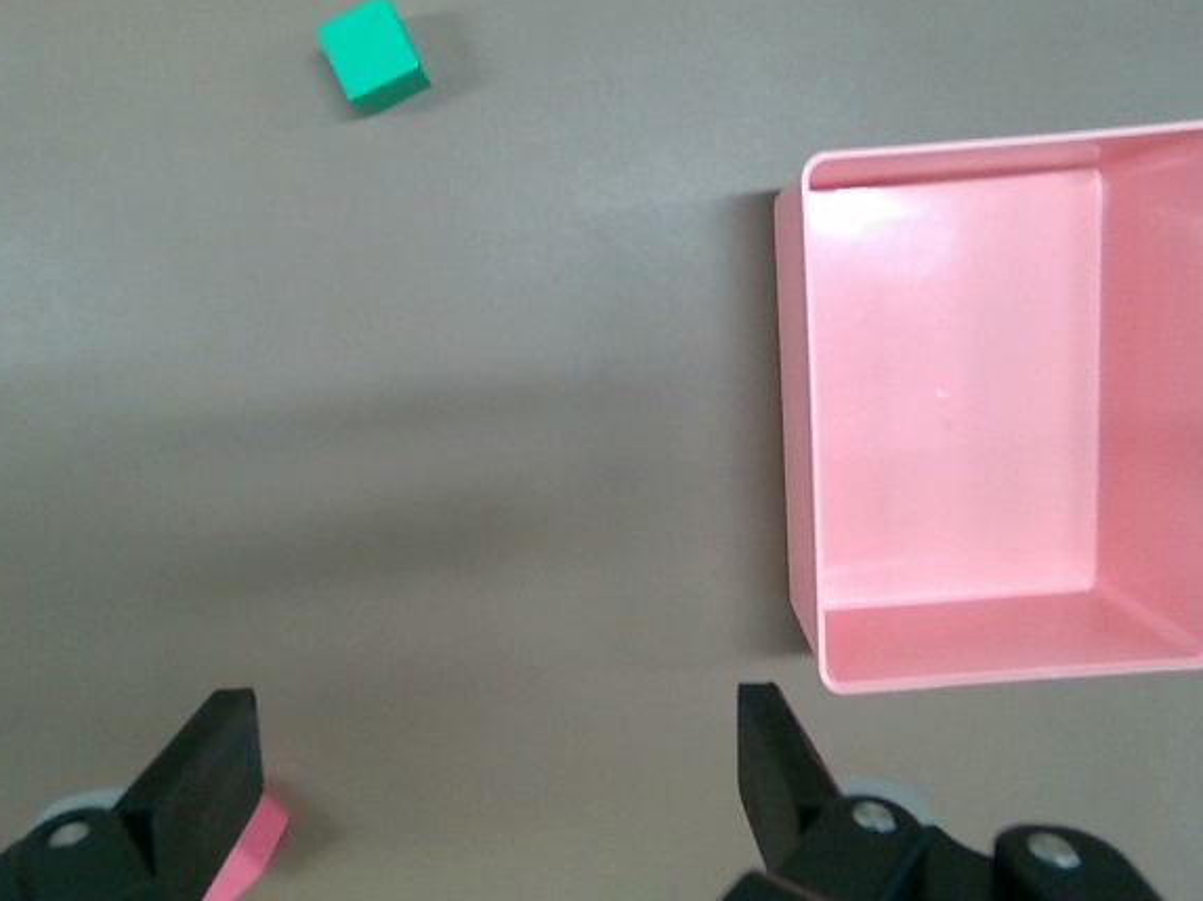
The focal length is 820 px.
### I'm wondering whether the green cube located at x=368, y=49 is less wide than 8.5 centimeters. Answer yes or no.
Yes.

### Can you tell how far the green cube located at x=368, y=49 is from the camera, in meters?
0.499

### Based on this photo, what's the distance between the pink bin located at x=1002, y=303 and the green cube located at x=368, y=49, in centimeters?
45.6

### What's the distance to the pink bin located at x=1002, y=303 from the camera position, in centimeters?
56.1

